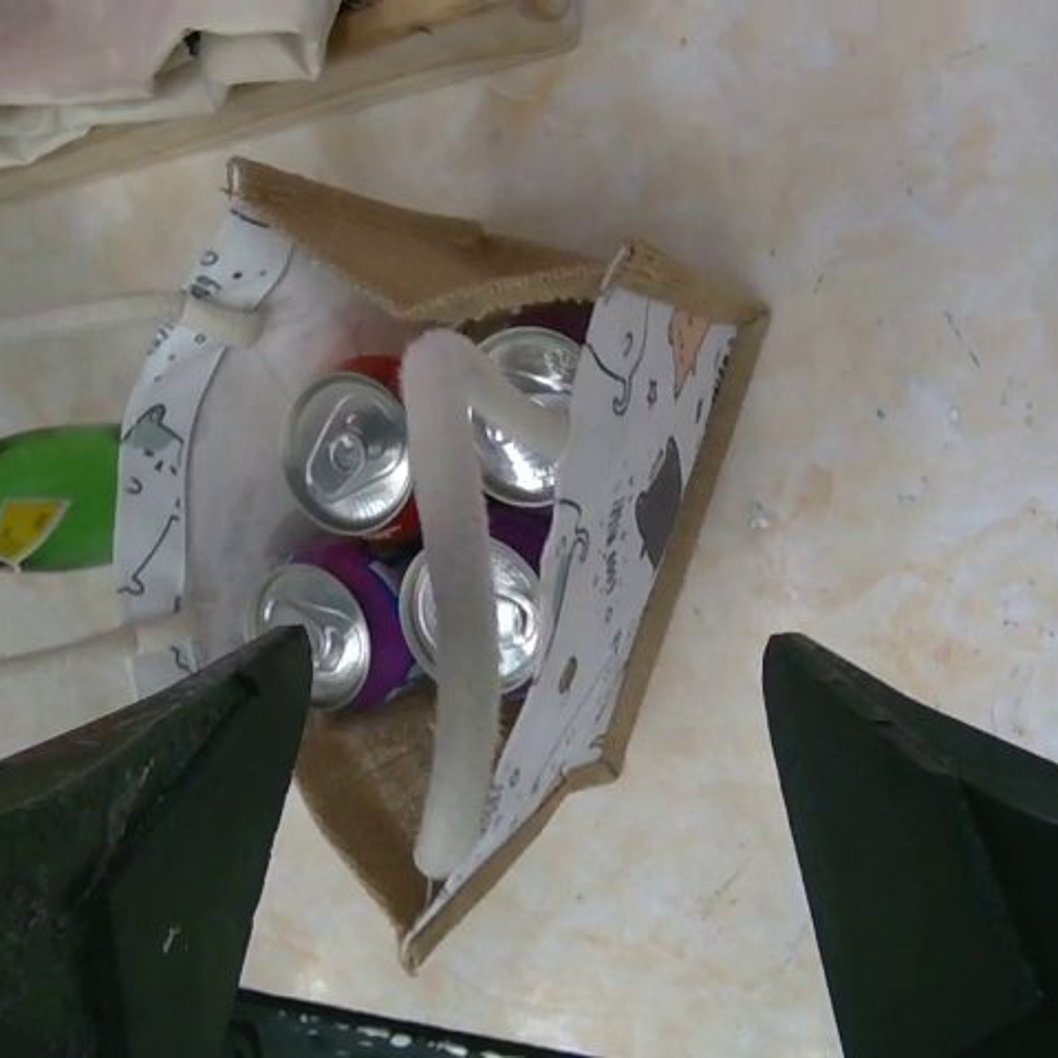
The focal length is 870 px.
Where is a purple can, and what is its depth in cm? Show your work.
Position in the image: (331, 589)
Opposite edges: (285, 564), (404, 688)
Size in the image = sqrt((404 - 285)^2 + (688 - 564)^2) = 172 px
Real size: about 6.1 cm
Depth = focal length * real size / size in the image = 870 * 6.1 / 172 = 30.9 cm
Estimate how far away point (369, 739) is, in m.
0.304
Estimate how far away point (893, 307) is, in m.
0.327
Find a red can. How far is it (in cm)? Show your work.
Position in the image: (347, 428)
Opposite edges: (336, 370), (356, 536)
Size in the image = sqrt((356 - 336)^2 + (536 - 370)^2) = 167 px
Real size: about 5.6 cm
Depth = focal length * real size / size in the image = 870 * 5.6 / 167 = 29.2 cm
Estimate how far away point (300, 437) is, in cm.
29.4
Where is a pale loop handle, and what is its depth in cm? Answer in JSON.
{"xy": [450, 375], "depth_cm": 15.0}
